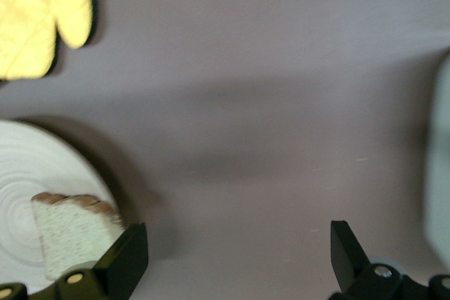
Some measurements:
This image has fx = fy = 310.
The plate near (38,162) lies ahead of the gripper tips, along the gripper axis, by 23.6 cm.
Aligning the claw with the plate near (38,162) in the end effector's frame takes 27.3 cm to the left and 3.1 cm down.
